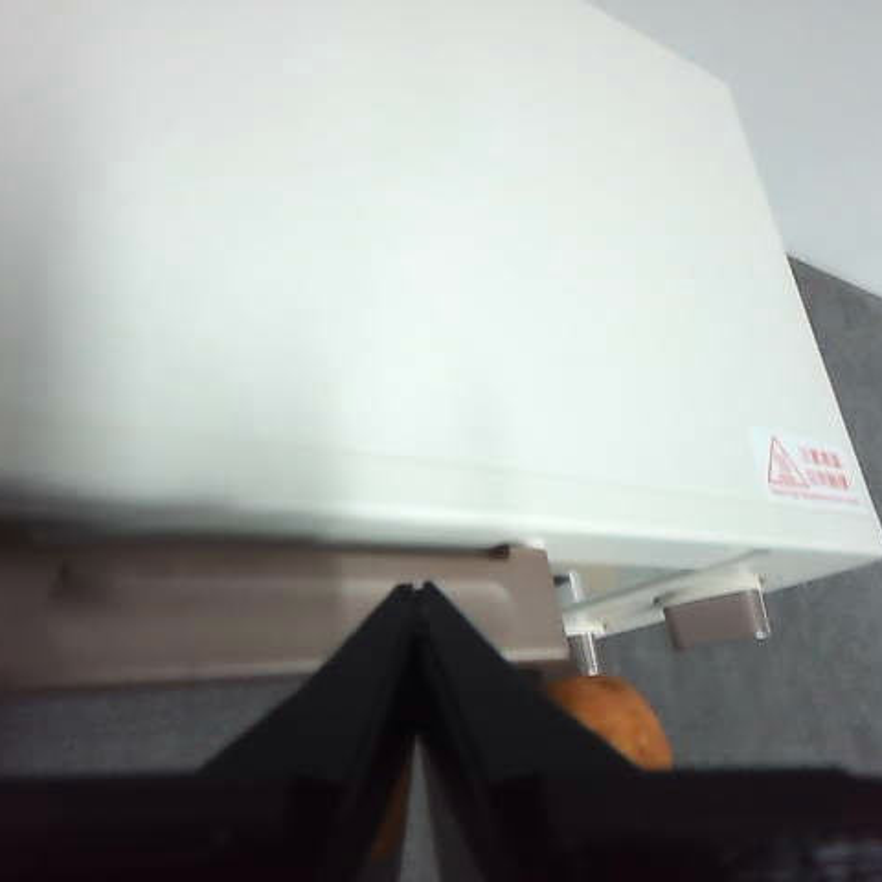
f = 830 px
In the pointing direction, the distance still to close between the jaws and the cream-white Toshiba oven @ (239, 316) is 6 centimeters.
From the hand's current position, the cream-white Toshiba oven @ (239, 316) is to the left.
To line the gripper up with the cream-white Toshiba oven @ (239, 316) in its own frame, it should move 4 centimeters left and 4 centimeters up.
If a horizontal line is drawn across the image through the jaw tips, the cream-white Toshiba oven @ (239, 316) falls above it.
